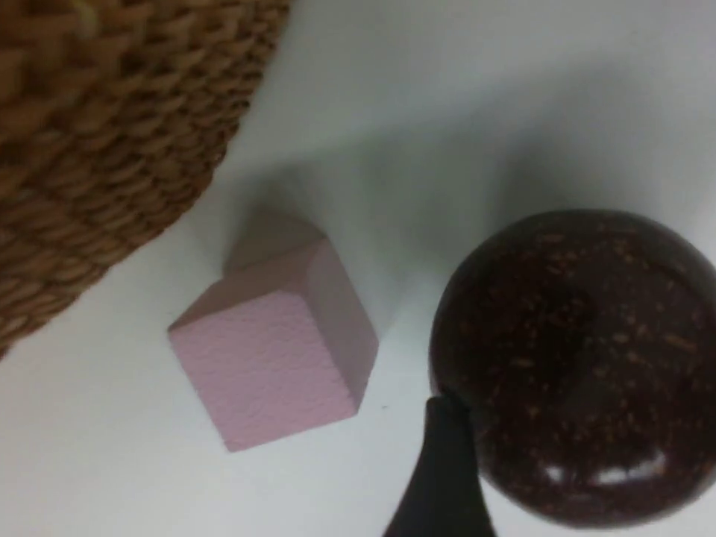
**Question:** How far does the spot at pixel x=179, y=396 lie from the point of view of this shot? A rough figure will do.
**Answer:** Roughly 20 centimeters.

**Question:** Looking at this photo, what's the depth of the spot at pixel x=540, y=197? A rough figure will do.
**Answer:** Roughly 17 centimeters.

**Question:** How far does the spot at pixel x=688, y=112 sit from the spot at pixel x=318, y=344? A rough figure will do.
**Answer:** Roughly 10 centimeters.

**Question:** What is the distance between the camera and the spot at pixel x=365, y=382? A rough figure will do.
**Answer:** Roughly 16 centimeters.

